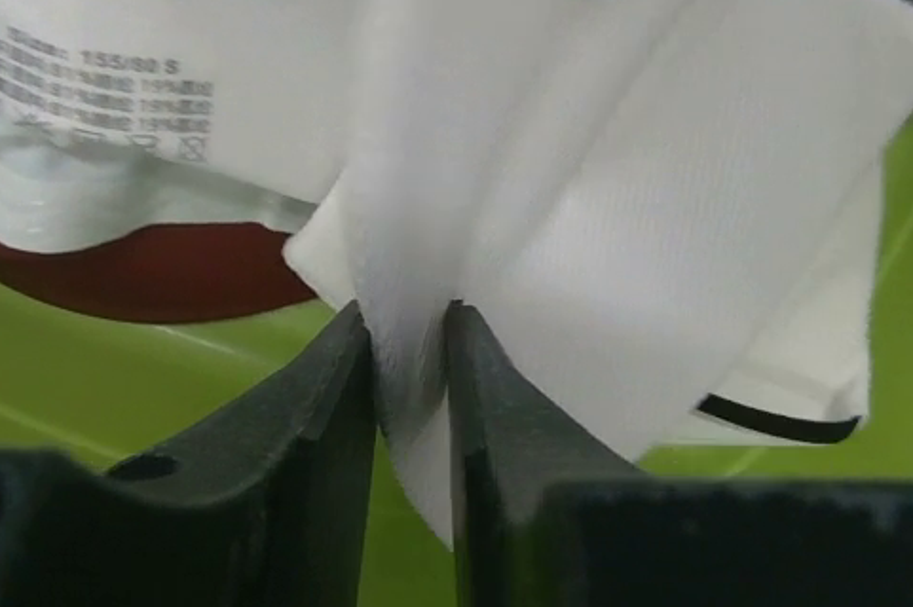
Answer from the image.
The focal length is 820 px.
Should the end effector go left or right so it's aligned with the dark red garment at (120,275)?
Left.
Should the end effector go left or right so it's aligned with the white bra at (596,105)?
Right.
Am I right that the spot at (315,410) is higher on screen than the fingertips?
No.
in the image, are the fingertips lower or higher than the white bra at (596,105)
Lower.
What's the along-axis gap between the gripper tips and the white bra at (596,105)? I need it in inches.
Approximately 1.2 inches.
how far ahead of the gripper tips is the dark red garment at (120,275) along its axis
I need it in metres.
Approximately 0.032 metres.
